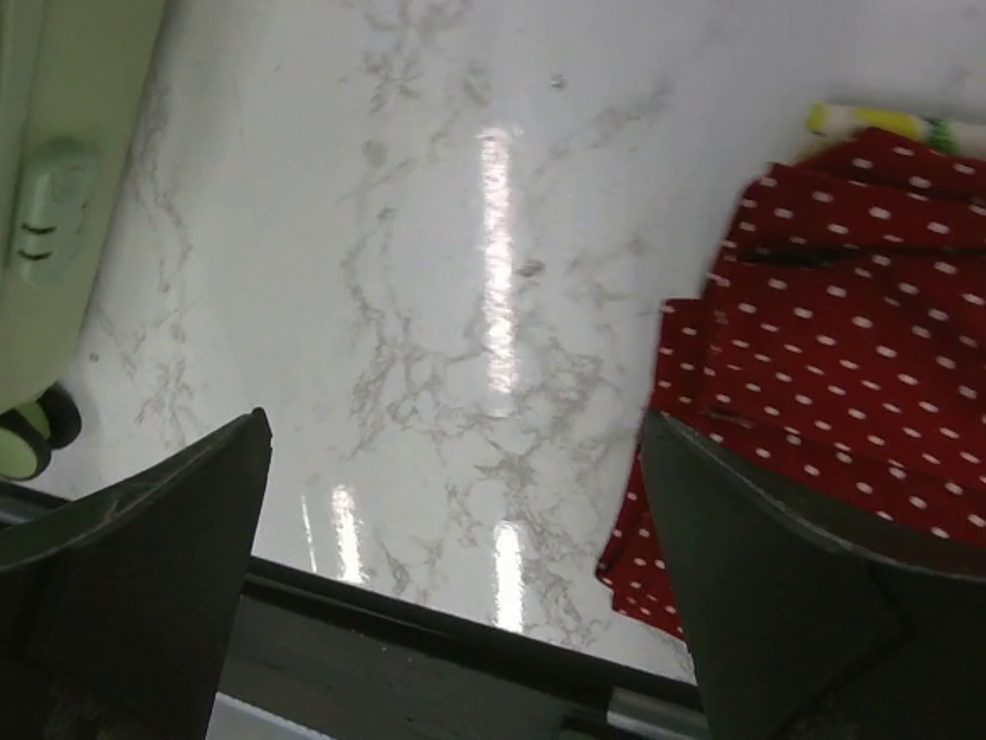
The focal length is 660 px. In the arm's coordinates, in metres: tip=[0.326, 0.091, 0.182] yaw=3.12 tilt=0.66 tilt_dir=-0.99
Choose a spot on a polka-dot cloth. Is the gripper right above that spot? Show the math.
Polka-dot cloth: pixel (852, 355)
Where the gripper would land: (608, 270)
Offset right in the image ~ 0.093 m
Offset up in the image ~ -0.009 m
Image right, in the arm's axes = (cos(yaw), sin(yaw)) = (cos(3.12), sin(3.12)) = (-1.000, 0.022)
Image up, in the arm's axes = (-sin(yaw), cos(yaw)) = (-0.022, -1.000)
Move = offset right * image right + offset up * image up = 0.093 * (-1.000, 0.022) + (-0.009) * (-0.022, -1.000) = (-0.093, 0.011) m
Target = tip + move = (0.326, 0.091) + (-0.093, 0.011) = (0.233, 0.102) m
Distance to move = sqrt((-0.093)**2 + 0.011**2) = 0.094 m
Lined up (within 0.02 m)? 0.094 >= 0.02, so no
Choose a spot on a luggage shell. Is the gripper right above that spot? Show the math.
Luggage shell: pixel (63, 152)
Where the gripper would land: (608, 270)
Offset right in the image ~ -0.235 m
Offset up in the image ~ 0.052 m
Image right, in the arm's axes = (cos(yaw), sin(yaw)) = (cos(3.12), sin(3.12)) = (-1.000, 0.022)
Image up, in the arm's axes = (-sin(yaw), cos(yaw)) = (-0.022, -1.000)
Move = offset right * image right + offset up * image up = -0.235 * (-1.000, 0.022) + 0.052 * (-0.022, -1.000) = (0.234, -0.057) m
Target = tip + move = (0.326, 0.091) + (0.234, -0.057) = (0.560, 0.034) m
Distance to move = sqrt(0.234**2 + (-0.057)**2) = 0.241 m
Lined up (within 0.02 m)? 0.241 >= 0.02, so no
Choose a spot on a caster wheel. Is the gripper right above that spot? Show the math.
Caster wheel: pixel (19, 431)
Where the gripper would land: (608, 270)
Offset right in the image ~ -0.391 m
Offset up in the image ~ -0.139 m
Image right, in the arm's axes = (cos(yaw), sin(yaw)) = (cos(3.12), sin(3.12)) = (-1.000, 0.022)
Image up, in the arm's axes = (-sin(yaw), cos(yaw)) = (-0.022, -1.000)
Move = offset right * image right + offset up * image up = -0.391 * (-1.000, 0.022) + (-0.139) * (-0.022, -1.000) = (0.394, 0.130) m
Target = tip + move = (0.326, 0.091) + (0.394, 0.130) = (0.720, 0.221) m
Distance to move = sqrt(0.394**2 + 0.130**2) = 0.415 m
Lined up (within 0.02 m)? 0.415 >= 0.02, so no
